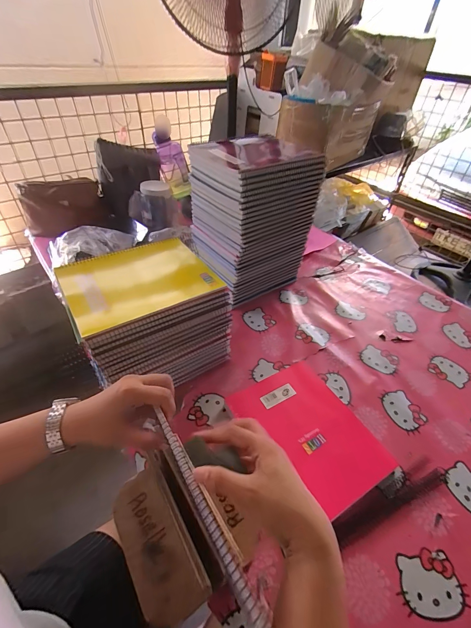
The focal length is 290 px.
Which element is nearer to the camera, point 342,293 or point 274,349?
point 274,349

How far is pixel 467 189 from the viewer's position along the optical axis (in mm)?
1532

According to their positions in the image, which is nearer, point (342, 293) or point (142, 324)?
point (142, 324)

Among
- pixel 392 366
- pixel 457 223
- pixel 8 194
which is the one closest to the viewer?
pixel 392 366

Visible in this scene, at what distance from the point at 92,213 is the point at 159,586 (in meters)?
1.02

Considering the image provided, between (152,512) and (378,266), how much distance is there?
90.2cm

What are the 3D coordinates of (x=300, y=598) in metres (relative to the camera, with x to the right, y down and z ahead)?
(0.051, 0.224, 0.230)

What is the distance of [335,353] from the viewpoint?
688mm

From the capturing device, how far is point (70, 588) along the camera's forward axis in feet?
1.23

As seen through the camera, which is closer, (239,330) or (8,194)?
(239,330)

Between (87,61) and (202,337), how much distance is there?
2.14m

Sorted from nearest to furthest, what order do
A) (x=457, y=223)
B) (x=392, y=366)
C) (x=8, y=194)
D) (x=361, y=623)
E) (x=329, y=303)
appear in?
(x=361, y=623) < (x=392, y=366) < (x=329, y=303) < (x=8, y=194) < (x=457, y=223)

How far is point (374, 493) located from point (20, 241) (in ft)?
4.10

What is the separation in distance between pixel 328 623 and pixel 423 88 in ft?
6.48

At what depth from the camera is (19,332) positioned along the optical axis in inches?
44.06

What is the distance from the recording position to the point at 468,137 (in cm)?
142.1

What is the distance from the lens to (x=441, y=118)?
56.45 inches

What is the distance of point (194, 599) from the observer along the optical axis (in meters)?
0.36

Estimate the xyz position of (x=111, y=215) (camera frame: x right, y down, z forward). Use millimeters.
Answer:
(-444, -353, 1048)

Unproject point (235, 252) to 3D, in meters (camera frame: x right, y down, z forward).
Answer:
(0.000, -0.142, 0.676)

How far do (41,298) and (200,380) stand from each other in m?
0.86

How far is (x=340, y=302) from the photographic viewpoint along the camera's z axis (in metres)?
0.82

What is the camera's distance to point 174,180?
122.6cm
